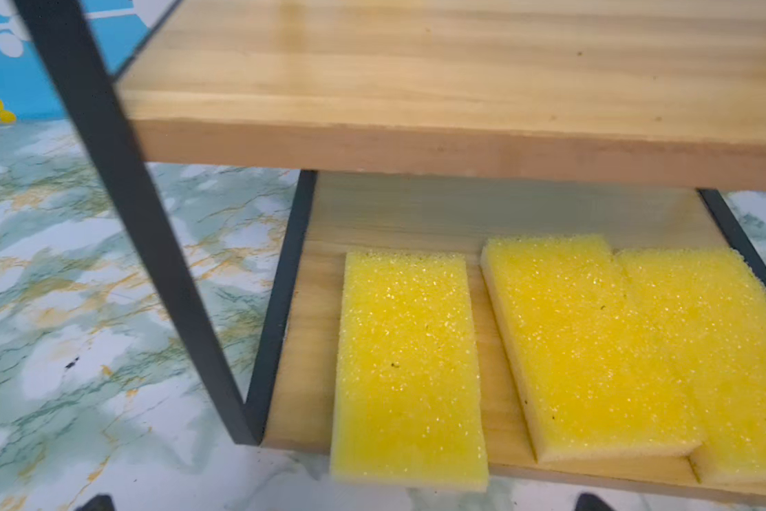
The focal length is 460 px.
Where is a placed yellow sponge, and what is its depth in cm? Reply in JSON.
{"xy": [405, 439], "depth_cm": 20.0}
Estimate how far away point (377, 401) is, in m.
0.210
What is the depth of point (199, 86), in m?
0.108
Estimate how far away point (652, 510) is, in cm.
20.9
